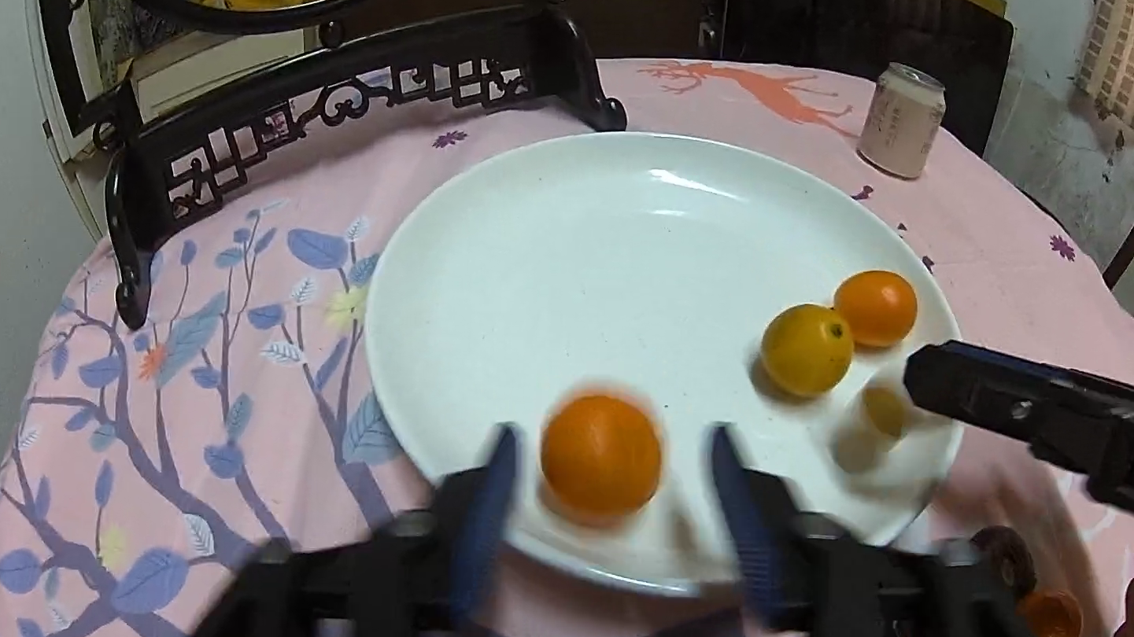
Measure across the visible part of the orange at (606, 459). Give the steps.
Real span ~ 3.4 cm
Endpoints: (540, 456), (662, 463)
Span in the image = sqrt((662 - 540)**2 + (463 - 456)**2) = 122 px
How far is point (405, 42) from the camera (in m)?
0.28
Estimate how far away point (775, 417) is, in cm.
18.0
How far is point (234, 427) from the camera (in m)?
0.16
